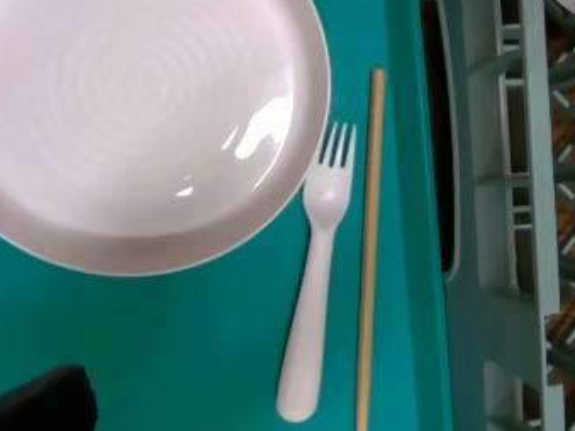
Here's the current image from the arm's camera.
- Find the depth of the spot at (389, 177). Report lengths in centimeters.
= 30.2
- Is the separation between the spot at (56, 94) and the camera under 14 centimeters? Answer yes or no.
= no
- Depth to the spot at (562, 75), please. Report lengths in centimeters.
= 27.9
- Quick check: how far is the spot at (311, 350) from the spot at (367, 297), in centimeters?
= 4.1
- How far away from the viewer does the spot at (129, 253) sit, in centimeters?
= 27.7
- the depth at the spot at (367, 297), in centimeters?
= 30.1
